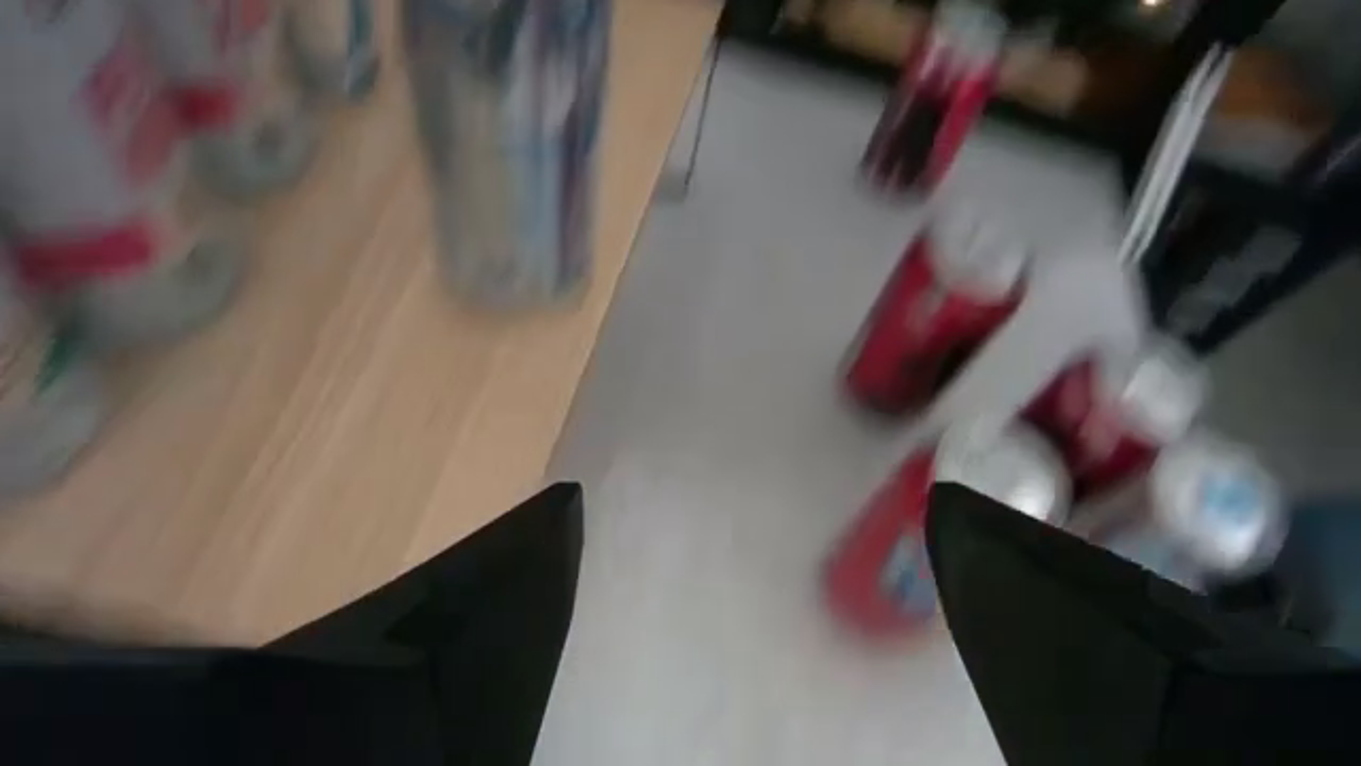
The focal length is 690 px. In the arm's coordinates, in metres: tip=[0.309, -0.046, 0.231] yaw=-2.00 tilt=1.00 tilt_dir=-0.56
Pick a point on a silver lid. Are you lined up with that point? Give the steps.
Silver lid: at (1217, 492)
Going straight down, the gripper lands at: (603, 752)
Gap right in the image ≈ 0.221 m
Gap up in the image ≈ 0.076 m
Image right, in the arm's axes = (cos(yaw), sin(yaw)) = (cos(-2.00), sin(-2.00)) = (-0.416, -0.909)
Image up, in the arm's axes = (-sin(yaw), cos(yaw)) = (0.909, -0.416)
Move = gap right × image right + gap up × image up = 0.221 × (-0.416, -0.909) + 0.076 × (0.909, -0.416) = (-0.023, -0.233) m
New position = tip + move = (0.309, -0.046) + (-0.023, -0.233) = (0.286, -0.279) m
Length of the move = √((-0.023)² + (-0.233)²) = 0.234 m
Lined up (within 0.02 m)? 0.234 ≥ 0.02, so no
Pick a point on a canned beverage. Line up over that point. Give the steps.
Canned beverage: at (507, 56)
Going straight down, the gripper lands at: (603, 752)
Gap right in the image ≈ -0.057 m
Gap up in the image ≈ 0.119 m
Image right, in the arm's axes = (cos(yaw), sin(yaw)) = (cos(-2.00), sin(-2.00)) = (-0.416, -0.909)
Image up, in the arm's axes = (-sin(yaw), cos(yaw)) = (0.909, -0.416)
Move = gap right × image right + gap up × image up = -0.057 × (-0.416, -0.909) + 0.119 × (0.909, -0.416) = (0.132, 0.002) m
New position = tip + move = (0.309, -0.046) + (0.132, 0.002) = (0.441, -0.044) m
Length of the move = √(0.132² + 0.002²) = 0.132 m
Lined up to begin with (within 0.02 m)? 0.132 ≥ 0.02, so no
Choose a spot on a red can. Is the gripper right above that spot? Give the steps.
Red can: at (951, 294)
Going straight down, the gripper lands at: (603, 752)
Gap right in the image ≈ 0.143 m
Gap up in the image ≈ 0.184 m
Image right, in the arm's axes = (cos(yaw), sin(yaw)) = (cos(-2.00), sin(-2.00)) = (-0.416, -0.909)
Image up, in the arm's axes = (-sin(yaw), cos(yaw)) = (0.909, -0.416)
Move = gap right × image right + gap up × image up = 0.143 × (-0.416, -0.909) + 0.184 × (0.909, -0.416) = (0.108, -0.207) m
New position = tip + move = (0.309, -0.046) + (0.108, -0.207) = (0.417, -0.253) m
Length of the move = √(0.108² + (-0.207)²) = 0.233 m
Lined up (within 0.02 m)? 0.233 ≥ 0.02, so no
